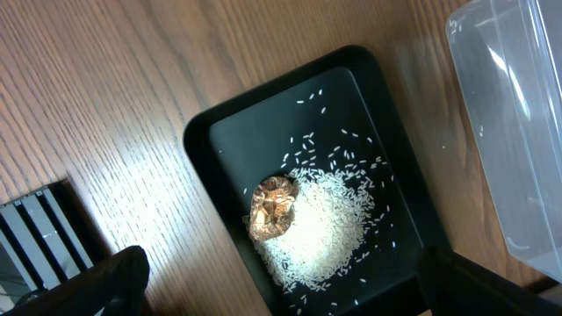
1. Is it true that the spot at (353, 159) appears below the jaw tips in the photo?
No.
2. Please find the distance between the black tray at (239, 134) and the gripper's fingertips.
Something like 20.2 centimetres.
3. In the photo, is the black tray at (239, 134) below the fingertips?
No.
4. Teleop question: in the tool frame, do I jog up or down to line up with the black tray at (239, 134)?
It's down in the gripper's frame.
